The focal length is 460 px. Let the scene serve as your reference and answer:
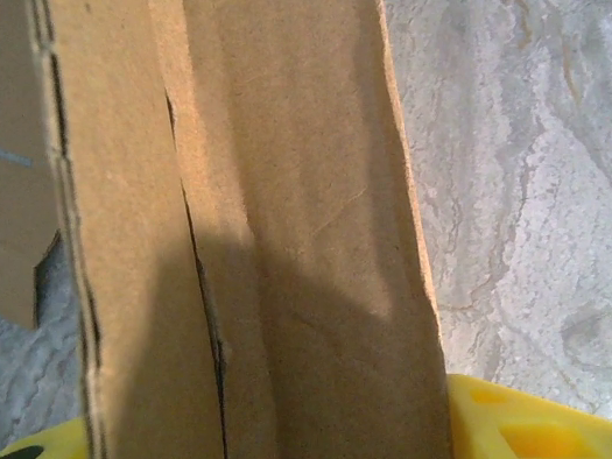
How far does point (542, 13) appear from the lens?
0.22m

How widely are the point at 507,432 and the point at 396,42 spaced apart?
0.736 feet

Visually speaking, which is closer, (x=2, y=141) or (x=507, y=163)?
(x=507, y=163)

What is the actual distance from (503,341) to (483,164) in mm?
88

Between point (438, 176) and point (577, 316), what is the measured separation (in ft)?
0.31

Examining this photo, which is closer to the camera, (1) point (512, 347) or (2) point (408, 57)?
(1) point (512, 347)

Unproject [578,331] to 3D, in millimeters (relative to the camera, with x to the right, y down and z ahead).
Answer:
(127, 47, 206)

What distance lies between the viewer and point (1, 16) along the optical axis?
0.34m

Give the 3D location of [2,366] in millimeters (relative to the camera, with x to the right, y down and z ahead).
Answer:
(-204, 92, 315)

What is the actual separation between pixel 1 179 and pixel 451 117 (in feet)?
1.01

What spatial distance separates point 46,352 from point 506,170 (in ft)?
0.99

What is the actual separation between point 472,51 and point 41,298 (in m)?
0.31

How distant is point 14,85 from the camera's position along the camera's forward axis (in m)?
0.33

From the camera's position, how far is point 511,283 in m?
0.22

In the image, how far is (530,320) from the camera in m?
0.21

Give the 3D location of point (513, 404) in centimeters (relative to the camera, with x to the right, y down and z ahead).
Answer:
(3.4, 2.9, 7.3)

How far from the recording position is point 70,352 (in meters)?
0.30

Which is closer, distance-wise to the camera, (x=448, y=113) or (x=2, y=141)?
(x=448, y=113)

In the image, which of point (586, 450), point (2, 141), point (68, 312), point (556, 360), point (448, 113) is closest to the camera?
point (586, 450)

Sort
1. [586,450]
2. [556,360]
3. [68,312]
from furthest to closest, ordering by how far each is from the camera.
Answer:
[68,312] > [556,360] > [586,450]

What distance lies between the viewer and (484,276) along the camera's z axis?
221 mm

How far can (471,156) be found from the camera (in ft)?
0.75

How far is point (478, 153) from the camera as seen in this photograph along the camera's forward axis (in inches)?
8.95
